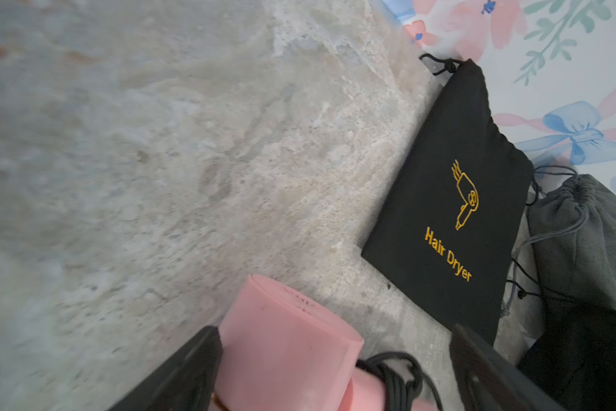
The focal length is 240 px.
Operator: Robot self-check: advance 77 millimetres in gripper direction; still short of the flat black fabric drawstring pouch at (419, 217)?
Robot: Yes
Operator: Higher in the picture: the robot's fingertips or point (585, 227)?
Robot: Point (585, 227)
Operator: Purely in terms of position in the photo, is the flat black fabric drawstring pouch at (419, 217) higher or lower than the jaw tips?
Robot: Higher
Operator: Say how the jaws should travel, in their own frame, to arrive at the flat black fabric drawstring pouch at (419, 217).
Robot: Right by 7.8 centimetres / down by 3.2 centimetres / forward by 13.6 centimetres
